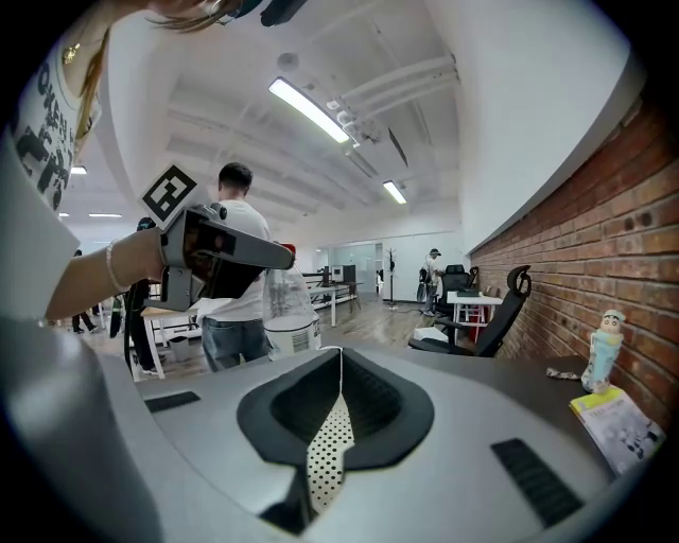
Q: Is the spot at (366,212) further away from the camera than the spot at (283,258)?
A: Yes.
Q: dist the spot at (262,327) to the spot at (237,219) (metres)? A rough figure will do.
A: 0.6 metres.
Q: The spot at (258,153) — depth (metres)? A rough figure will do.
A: 2.7 metres.
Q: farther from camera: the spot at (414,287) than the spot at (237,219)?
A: Yes.
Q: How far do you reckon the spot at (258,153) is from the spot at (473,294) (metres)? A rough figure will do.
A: 4.5 metres.
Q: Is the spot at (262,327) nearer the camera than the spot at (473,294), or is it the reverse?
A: The spot at (262,327).
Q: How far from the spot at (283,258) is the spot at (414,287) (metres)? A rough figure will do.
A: 5.0 metres.
